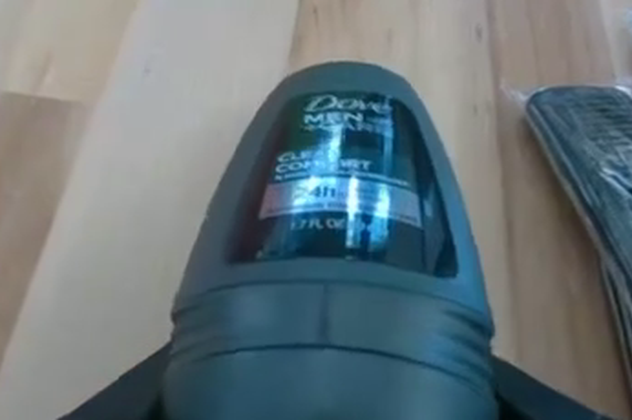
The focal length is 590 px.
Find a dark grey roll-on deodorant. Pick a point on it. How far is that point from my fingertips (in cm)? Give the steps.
Where the fingertips would meet: pixel (323, 361), depth: about 11.0 cm
Dark grey roll-on deodorant: pixel (331, 289), depth: about 7.2 cm
Ahead = object depth - fingertip depth = 7.2 - 11.0 = -3.8 cm
Right of the fingertips: about -0.2 cm
Down from the fingertips: about -1.5 cm
Distance = sqrt(ahead^2 + right^2 + down^2) = sqrt((-3.8)^2 + (-0.2)^2 + (-1.5)^2) = 4.1 cm
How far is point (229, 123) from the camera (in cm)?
13.8
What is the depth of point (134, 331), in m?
0.113
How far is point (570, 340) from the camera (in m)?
0.118
